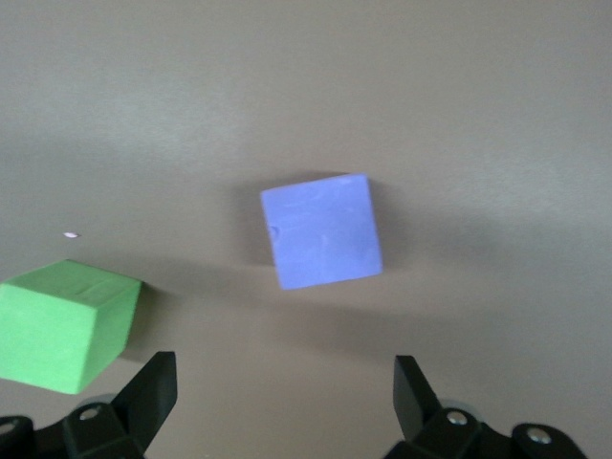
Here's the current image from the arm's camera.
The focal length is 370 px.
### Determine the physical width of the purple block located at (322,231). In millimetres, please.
around 60 mm

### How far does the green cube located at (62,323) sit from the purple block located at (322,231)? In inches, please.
around 6 in

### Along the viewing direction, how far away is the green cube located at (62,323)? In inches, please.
around 9 in

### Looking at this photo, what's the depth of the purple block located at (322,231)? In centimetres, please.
around 21 cm

